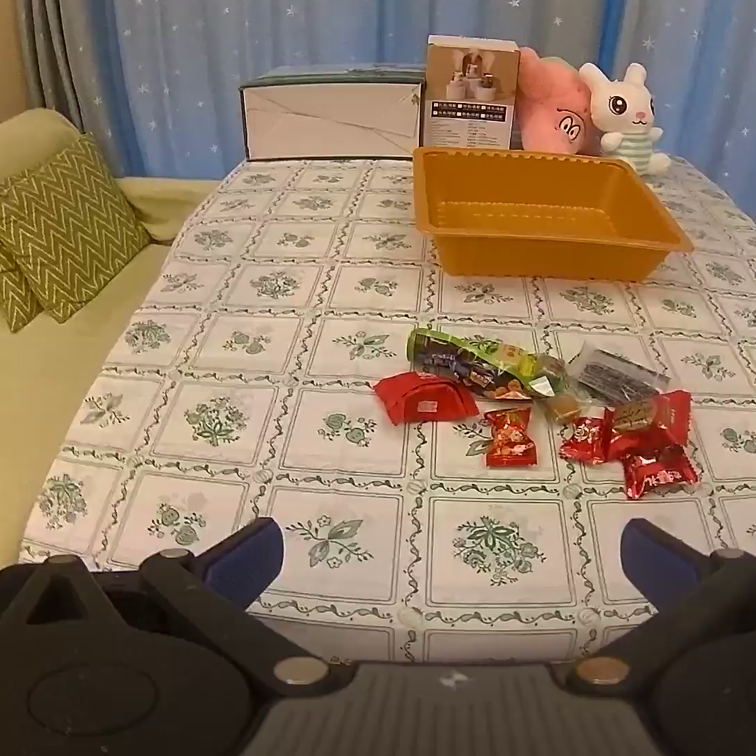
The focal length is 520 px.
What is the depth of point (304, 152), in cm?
69.6
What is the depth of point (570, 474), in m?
0.339
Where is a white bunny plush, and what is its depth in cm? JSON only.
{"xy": [621, 108], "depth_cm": 65.1}
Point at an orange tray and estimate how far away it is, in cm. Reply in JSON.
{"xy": [498, 211], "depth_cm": 59.5}
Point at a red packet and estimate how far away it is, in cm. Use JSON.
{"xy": [513, 448], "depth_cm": 33.9}
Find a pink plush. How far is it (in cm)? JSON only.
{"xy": [552, 96], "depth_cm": 68.1}
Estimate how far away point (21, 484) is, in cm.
64.8
